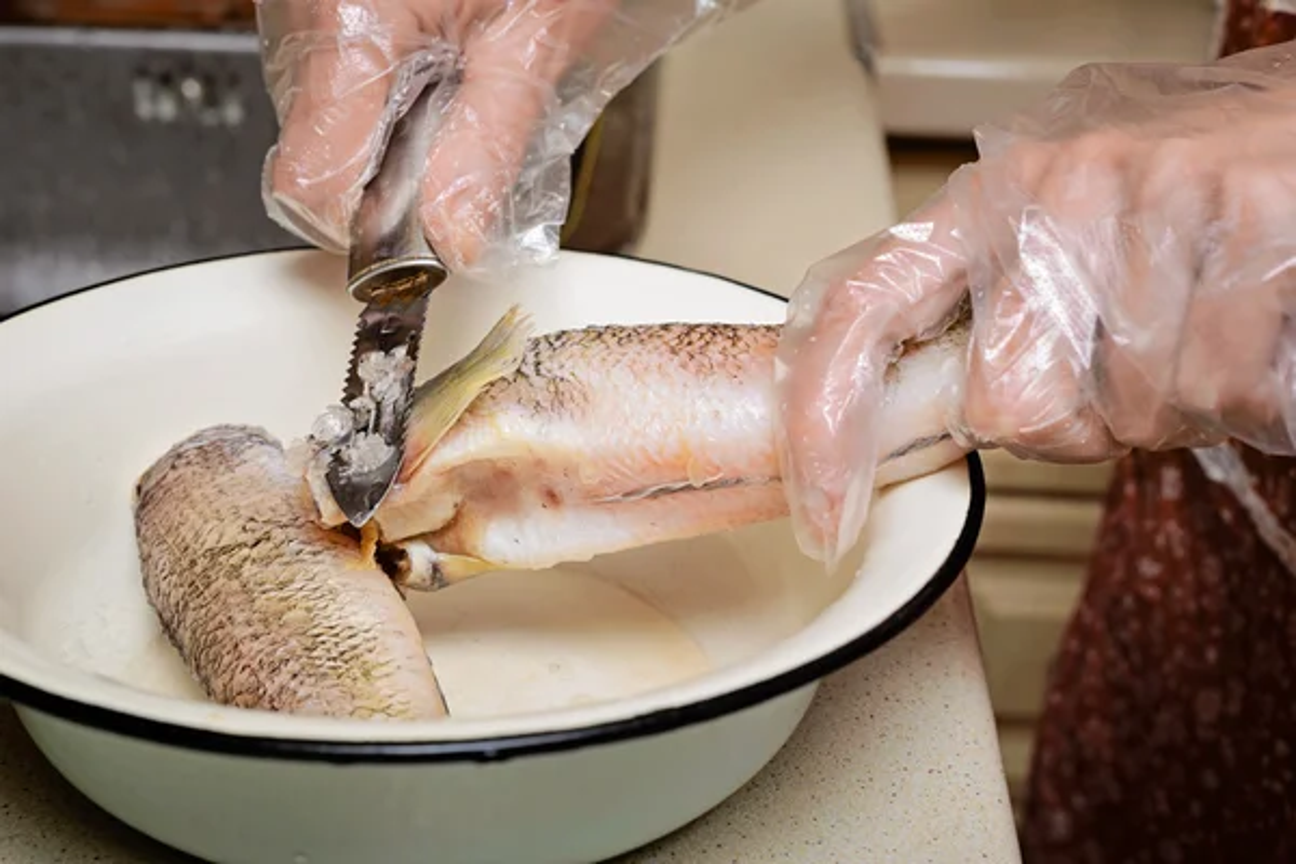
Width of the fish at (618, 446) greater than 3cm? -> yes
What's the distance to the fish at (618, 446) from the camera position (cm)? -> 72.7cm
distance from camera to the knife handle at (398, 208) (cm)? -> 78.9cm
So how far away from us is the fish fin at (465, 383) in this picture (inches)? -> 28.5in
